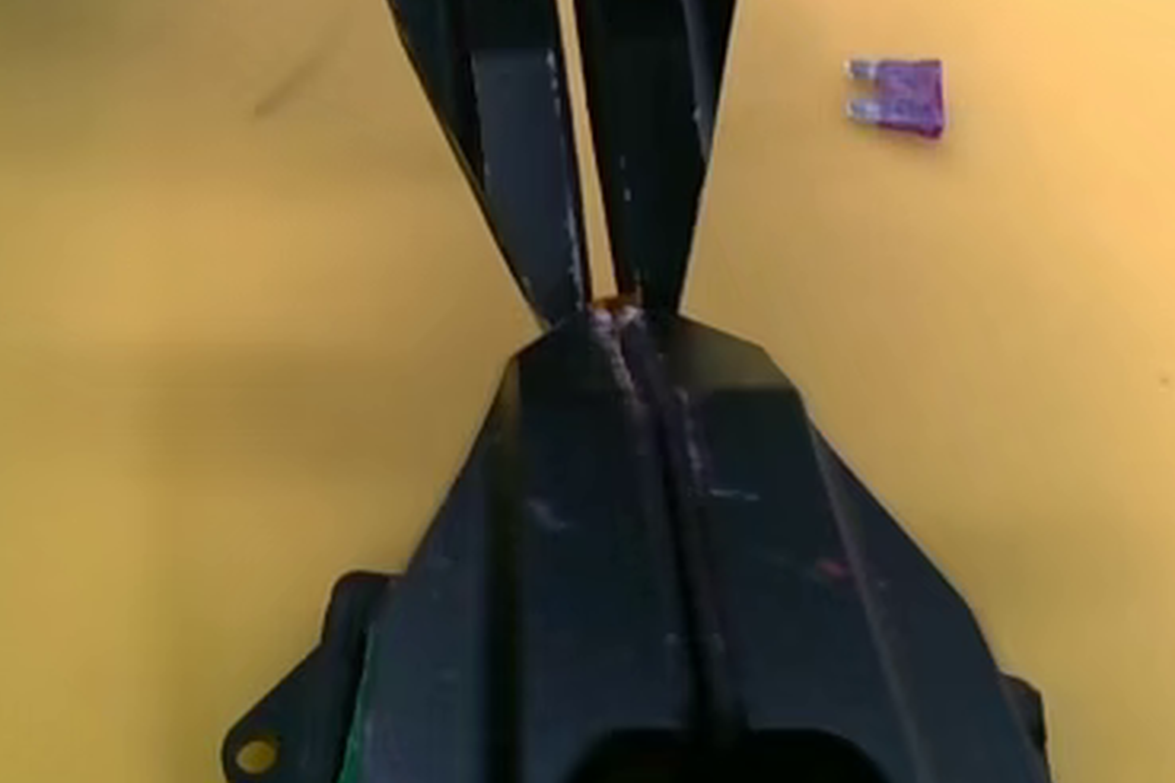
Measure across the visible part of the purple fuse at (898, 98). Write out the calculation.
Physical size ≈ 1.9 cm
Endpoints: (848, 98), (944, 98)
Apparent size = 944 − 848 = 96 px
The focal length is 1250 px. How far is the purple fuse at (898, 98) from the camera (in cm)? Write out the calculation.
Distance from the camera = focal length × physical size / apparent size = 1250 × 1.9 / 96 = 24.7 cm
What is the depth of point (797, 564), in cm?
6.6
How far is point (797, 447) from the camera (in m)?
0.073
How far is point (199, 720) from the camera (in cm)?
16.0
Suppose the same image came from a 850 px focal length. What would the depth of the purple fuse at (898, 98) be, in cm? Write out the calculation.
Distance from the camera = focal length × physical size / apparent size = 850 × 1.9 / 96 = 16.8 cm
